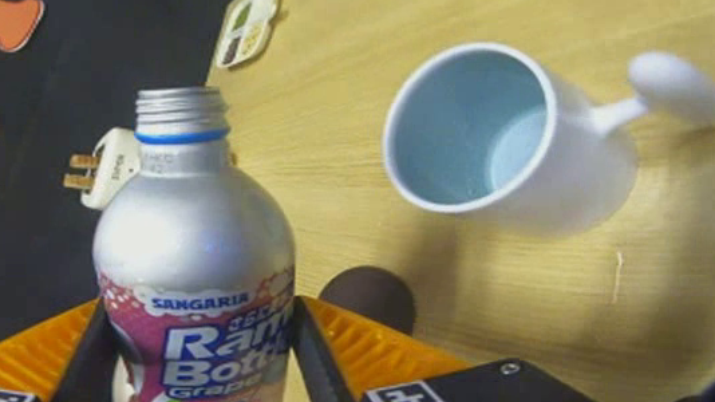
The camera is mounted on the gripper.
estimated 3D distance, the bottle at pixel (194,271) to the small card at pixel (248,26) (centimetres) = 47.8
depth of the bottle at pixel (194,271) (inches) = 3.9
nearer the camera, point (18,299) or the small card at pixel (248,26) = small card at pixel (248,26)
